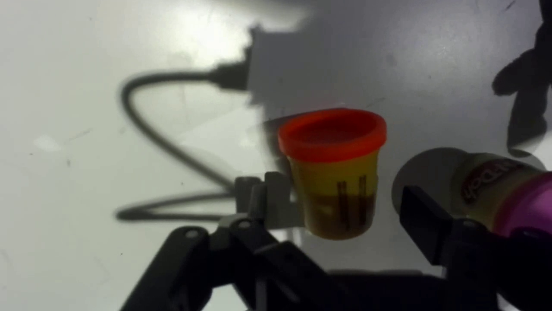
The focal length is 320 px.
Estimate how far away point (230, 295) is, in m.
0.214
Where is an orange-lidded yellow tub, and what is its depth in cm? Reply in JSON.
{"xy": [336, 185], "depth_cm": 14.4}
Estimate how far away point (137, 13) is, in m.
0.161
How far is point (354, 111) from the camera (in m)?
0.163
